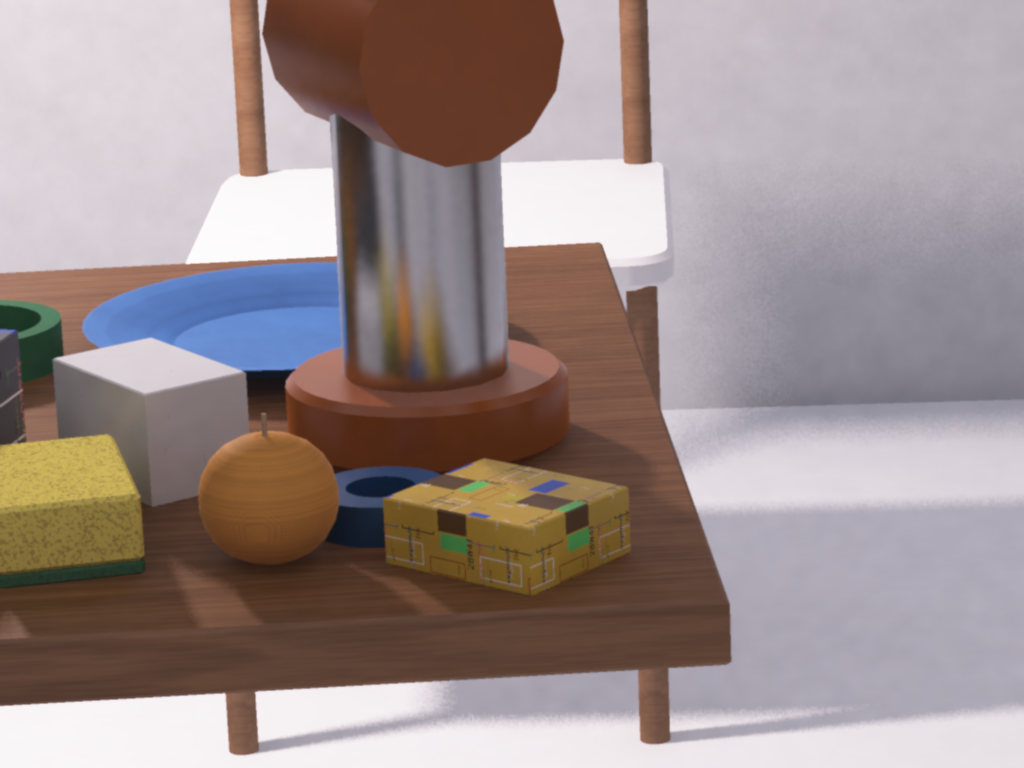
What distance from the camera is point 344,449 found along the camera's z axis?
1.748m

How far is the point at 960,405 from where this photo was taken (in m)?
4.392

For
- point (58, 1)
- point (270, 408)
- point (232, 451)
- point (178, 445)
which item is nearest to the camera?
point (232, 451)

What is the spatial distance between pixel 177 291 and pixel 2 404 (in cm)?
28.7

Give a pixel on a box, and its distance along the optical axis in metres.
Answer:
[507,526], 1.570 metres

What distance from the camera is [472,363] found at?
1.762 meters

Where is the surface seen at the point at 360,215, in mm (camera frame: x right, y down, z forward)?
(-72, -80, 1745)

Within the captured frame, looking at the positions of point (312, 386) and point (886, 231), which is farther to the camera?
point (886, 231)

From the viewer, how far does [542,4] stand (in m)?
1.715

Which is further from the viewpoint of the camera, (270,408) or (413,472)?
(270,408)

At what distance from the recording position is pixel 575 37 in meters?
4.301

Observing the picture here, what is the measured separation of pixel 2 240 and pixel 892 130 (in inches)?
41.91

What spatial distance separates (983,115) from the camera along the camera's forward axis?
4313 millimetres

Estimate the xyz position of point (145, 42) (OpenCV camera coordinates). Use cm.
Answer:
(-43.0, -40.1, 431.6)

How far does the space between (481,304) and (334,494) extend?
17.8 cm

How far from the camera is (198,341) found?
6.511 feet

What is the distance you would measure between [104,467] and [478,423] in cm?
18.8

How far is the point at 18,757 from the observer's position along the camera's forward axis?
3.403 metres
